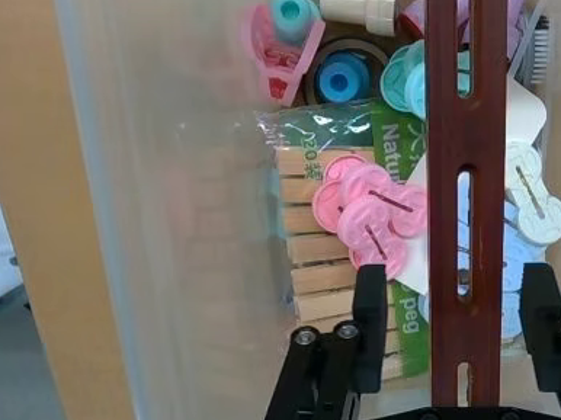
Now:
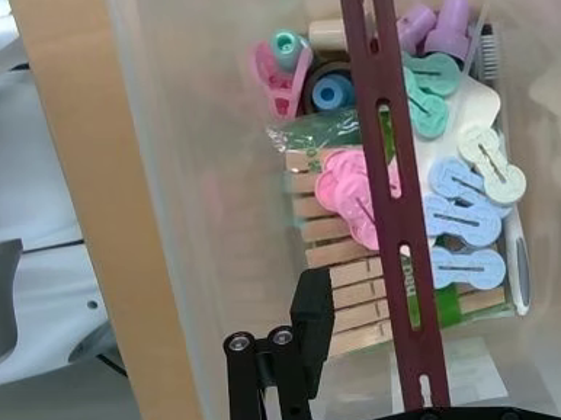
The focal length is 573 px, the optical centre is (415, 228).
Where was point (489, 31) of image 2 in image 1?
[545, 25]
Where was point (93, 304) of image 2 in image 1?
[14, 261]
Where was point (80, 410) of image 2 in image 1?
out of view
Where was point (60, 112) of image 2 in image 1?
out of view
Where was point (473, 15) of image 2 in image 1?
[527, 2]
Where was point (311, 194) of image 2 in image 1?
[305, 205]
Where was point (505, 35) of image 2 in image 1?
[560, 32]
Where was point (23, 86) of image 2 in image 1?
out of view
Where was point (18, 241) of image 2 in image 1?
out of view
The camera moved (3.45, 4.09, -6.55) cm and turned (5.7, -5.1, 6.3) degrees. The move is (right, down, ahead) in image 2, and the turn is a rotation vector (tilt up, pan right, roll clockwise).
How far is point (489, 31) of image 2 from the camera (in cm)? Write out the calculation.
Match in image 1: (545, 25)
Lens distortion: small
Without the rotation = (545, 25) rotated by (-5.7, 5.1, -6.3) degrees = (575, 68)
Disparity in x = 575 - 489 = 86 px
Pixels from centre = 575 - 415 = 160 px
Depth = (focal length × move right - pixels from centre × move ahead) / disparity = (573 × 3.45 - 160 × (-6.55)) / 86 = (1976.85 - (-1048)) / 86 = 3024.85 / 86 = 35.2 cm
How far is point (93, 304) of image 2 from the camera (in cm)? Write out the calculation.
Match in image 1: (14, 261)
Lens distortion: small
Without the rotation = (14, 261) rotated by (-5.7, 5.1, -6.3) degrees = (89, 355)
Disparity in y = 355 - 304 = 51 px
Pixels from centre = 355 - 228 = 127 px
Depth = (focal length × move down - pixels from centre × move ahead) / disparity = (573 × 4.09 - 127 × (-6.55)) / 51 = (2343.57 - (-831.85)) / 51 = 3175.42 / 51 = 62.3 cm
